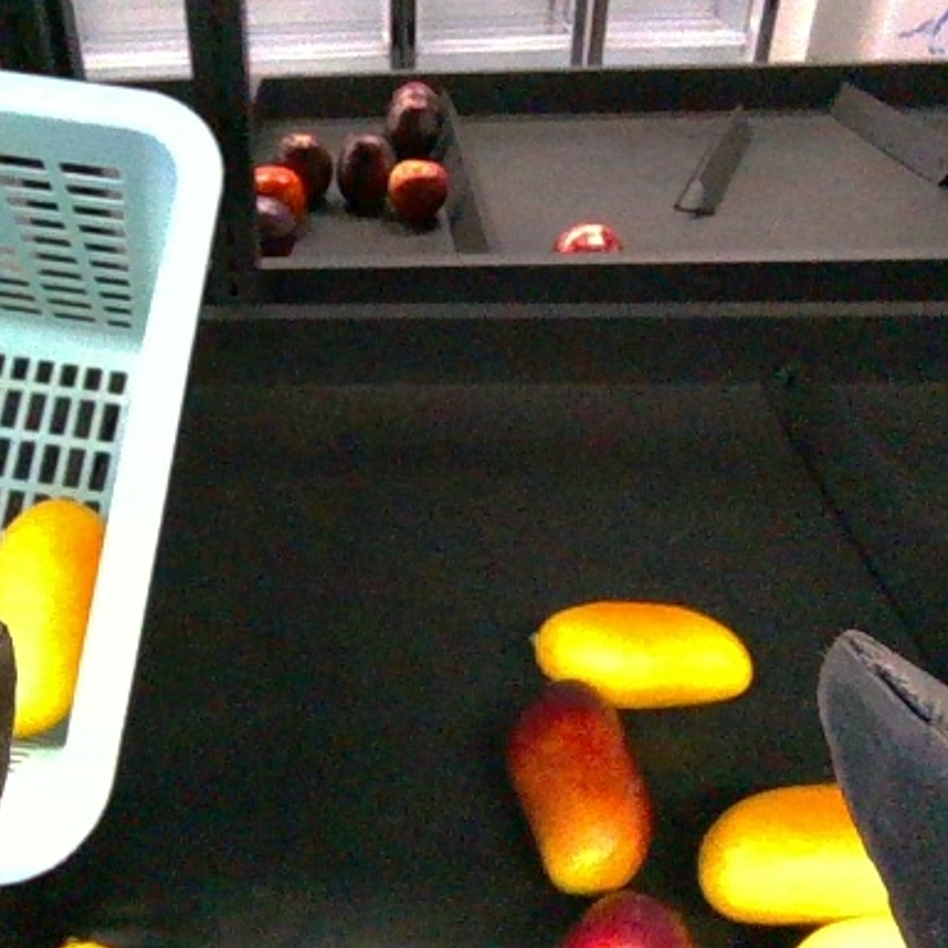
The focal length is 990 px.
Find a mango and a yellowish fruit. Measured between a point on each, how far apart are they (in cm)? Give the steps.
Mango: at (569, 756), depth ≈ 50.4 cm
Yellowish fruit: at (650, 652), depth ≈ 57.2 cm
Difference in the image plane ≈ 7.4 cm
Depth difference = 57.2 − 50.4 = 6.8 cm
Total distance = √(difference in the image plane² + depth difference²) = √(7.4² + 6.8²) = 10.0 cm
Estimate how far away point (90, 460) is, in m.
0.547
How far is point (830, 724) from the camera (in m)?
0.100
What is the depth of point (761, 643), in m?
0.628
